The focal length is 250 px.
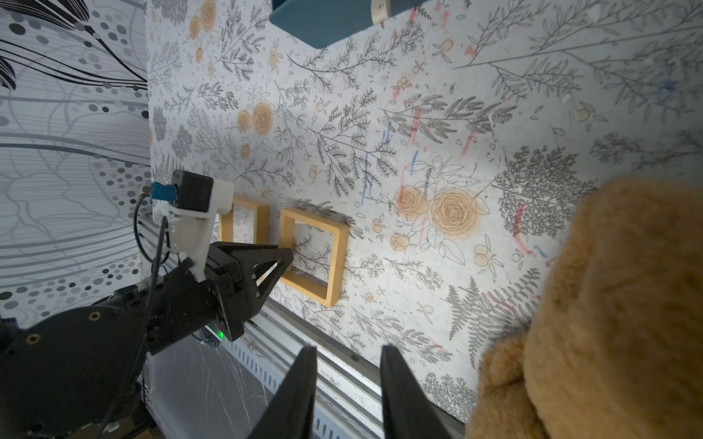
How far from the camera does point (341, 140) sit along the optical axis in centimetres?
26.6

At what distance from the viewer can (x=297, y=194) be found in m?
0.310

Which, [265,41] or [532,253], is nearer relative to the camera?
[532,253]

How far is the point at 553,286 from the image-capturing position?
15.1cm

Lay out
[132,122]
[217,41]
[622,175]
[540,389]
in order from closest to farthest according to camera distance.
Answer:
[540,389] < [622,175] < [217,41] < [132,122]

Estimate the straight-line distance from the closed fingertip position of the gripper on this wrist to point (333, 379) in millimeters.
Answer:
265

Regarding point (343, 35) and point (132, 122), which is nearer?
point (343, 35)

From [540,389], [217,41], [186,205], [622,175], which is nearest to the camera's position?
[540,389]

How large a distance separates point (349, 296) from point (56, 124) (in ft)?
2.051

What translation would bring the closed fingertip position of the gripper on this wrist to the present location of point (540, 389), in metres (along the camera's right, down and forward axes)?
(0.102, 0.034, 0.036)

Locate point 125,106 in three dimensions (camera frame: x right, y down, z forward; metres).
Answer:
(-0.481, -0.228, 0.529)

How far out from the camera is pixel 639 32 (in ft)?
0.479

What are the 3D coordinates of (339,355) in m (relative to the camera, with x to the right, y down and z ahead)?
(-0.010, 0.161, 0.311)

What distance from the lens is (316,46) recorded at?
258 millimetres

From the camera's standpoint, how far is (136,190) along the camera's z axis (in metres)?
0.587

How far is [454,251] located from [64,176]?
717 millimetres

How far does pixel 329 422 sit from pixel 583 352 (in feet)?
1.061

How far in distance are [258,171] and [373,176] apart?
0.180m

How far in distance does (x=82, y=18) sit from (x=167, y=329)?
23.24 inches

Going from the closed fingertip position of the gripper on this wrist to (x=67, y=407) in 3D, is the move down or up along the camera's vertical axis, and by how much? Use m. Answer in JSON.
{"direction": "down", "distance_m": 0.049}

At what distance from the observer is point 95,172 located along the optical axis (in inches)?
20.49

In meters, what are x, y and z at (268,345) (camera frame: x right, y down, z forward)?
(-0.123, 0.183, 0.380)

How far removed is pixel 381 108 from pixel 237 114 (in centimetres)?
23.0

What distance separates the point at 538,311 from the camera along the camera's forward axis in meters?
0.156

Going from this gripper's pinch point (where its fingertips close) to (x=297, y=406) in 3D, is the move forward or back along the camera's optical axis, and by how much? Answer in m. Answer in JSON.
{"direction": "back", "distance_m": 0.030}

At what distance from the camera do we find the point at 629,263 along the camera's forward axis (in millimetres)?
95

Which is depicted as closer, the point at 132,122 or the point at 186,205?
the point at 186,205
